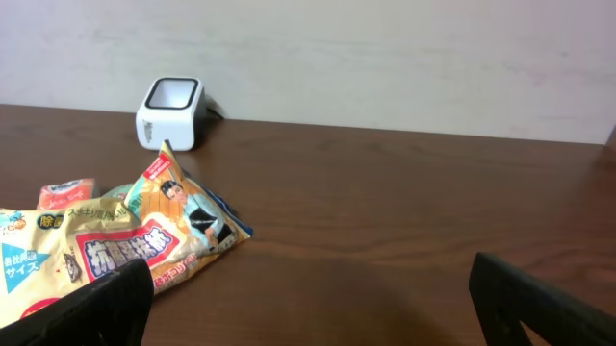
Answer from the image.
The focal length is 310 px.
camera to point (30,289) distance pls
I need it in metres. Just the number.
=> 0.226
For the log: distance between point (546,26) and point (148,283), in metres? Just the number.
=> 0.641
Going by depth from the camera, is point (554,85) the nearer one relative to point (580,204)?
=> No.
